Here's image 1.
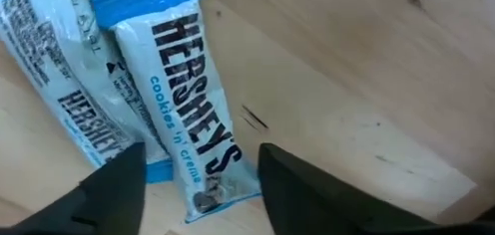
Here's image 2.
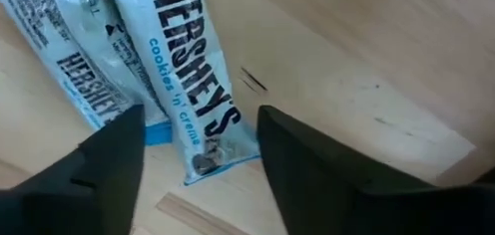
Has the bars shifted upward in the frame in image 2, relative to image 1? yes
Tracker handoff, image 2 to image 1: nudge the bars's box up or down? down
